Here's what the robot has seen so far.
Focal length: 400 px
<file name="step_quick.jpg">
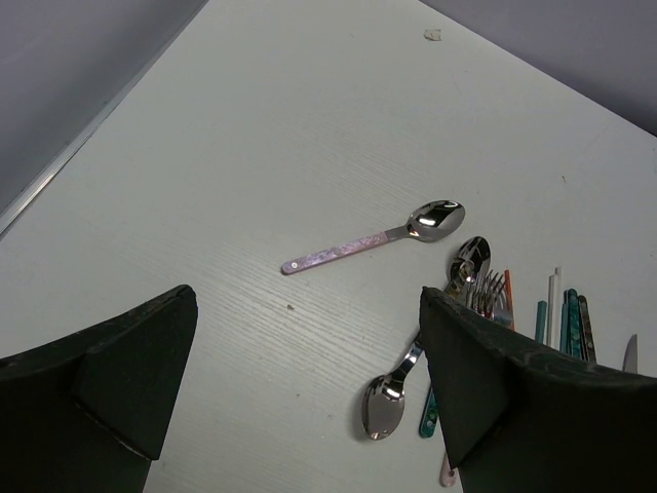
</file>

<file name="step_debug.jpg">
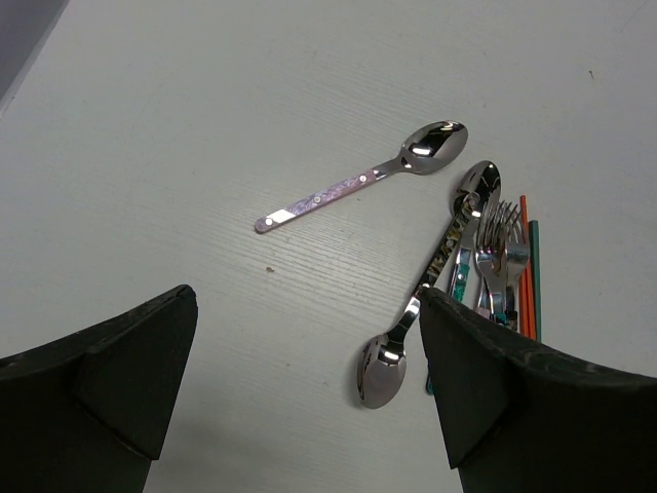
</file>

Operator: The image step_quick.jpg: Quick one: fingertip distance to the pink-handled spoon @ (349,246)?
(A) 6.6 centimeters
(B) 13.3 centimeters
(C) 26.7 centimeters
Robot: (C) 26.7 centimeters
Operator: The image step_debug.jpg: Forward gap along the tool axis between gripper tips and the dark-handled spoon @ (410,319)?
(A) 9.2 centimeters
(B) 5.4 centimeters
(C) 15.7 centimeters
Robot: (A) 9.2 centimeters
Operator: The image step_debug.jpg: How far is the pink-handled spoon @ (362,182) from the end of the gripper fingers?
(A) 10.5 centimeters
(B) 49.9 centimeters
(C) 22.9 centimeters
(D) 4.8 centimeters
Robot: (C) 22.9 centimeters
